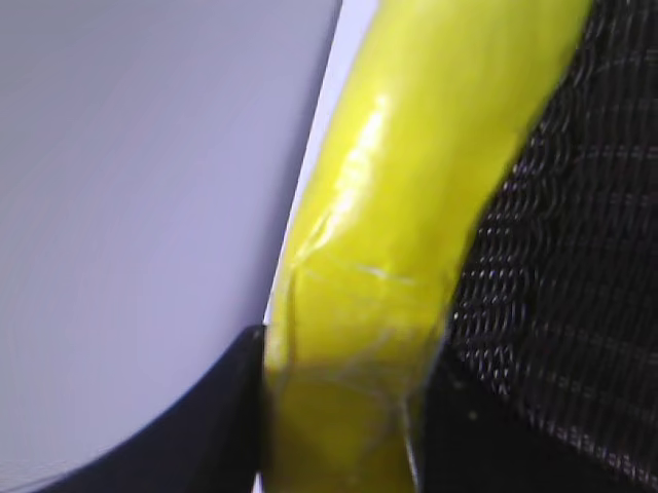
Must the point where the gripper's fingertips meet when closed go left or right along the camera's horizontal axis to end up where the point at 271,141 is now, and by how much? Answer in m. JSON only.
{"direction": "left", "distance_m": 0.046}

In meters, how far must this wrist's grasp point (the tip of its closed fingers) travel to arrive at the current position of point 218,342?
0.283

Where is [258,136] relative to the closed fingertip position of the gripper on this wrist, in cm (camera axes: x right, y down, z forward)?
(-5.5, -10.2, 24.2)

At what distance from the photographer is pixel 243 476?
0.304 ft

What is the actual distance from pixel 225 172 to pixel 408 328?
299 millimetres

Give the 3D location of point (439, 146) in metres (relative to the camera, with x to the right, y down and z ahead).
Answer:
(0.018, -0.014, 0.084)

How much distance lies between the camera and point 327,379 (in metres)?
0.089

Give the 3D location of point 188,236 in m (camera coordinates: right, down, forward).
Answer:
(-0.106, 0.003, 0.373)

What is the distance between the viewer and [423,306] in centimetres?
8.8

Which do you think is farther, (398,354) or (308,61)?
(308,61)

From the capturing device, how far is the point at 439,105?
83 mm

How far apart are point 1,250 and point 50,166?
6.5 centimetres

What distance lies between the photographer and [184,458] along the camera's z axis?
0.069 m

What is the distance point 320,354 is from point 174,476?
3.2cm

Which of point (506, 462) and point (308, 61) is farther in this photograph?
point (308, 61)

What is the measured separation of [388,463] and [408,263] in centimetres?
3.6

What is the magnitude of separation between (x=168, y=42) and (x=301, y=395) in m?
0.320

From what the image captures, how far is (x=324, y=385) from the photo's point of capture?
90 mm

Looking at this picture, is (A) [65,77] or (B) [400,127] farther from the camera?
(A) [65,77]

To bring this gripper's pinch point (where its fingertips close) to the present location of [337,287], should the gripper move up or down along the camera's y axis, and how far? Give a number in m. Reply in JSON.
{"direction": "up", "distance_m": 0.023}

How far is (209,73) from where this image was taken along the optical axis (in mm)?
354

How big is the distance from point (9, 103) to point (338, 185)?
321mm

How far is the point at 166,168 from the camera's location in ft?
1.186

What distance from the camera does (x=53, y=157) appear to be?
1.109ft

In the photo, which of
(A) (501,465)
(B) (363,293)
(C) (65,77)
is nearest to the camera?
(A) (501,465)

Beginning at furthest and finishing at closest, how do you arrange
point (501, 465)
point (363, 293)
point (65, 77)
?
point (65, 77)
point (363, 293)
point (501, 465)

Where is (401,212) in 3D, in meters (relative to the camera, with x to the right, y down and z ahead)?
(0.012, -0.003, 0.085)
